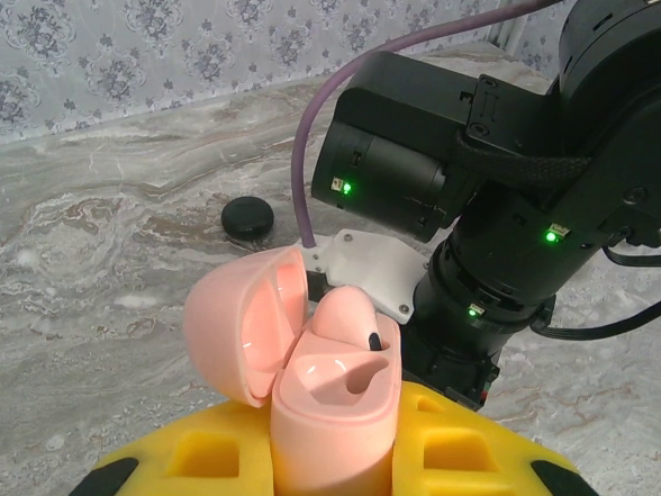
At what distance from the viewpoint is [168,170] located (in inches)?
18.34

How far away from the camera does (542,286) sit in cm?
18.7

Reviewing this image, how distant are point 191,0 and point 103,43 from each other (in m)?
0.107

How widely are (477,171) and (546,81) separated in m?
0.654

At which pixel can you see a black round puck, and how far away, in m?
[248, 217], 0.406 m

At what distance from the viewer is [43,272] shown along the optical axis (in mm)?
364

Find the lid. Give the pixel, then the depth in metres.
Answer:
(234, 328), 0.066 metres

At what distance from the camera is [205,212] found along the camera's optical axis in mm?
431

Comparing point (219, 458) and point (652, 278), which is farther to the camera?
point (652, 278)

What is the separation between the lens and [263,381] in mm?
71

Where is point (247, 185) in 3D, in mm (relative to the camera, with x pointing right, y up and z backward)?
(-87, 66, -463)

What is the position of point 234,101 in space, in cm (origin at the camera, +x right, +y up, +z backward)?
(-12.4, 18.8, -56.4)

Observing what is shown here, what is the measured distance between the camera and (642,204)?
0.145 m

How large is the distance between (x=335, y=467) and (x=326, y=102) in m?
0.571

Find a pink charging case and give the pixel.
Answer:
[332, 411]

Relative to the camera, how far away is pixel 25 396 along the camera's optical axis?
0.297 m

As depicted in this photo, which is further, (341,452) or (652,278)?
(652,278)

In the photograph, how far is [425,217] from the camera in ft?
0.600

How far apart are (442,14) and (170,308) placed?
2.123ft

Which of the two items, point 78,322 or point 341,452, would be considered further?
point 78,322
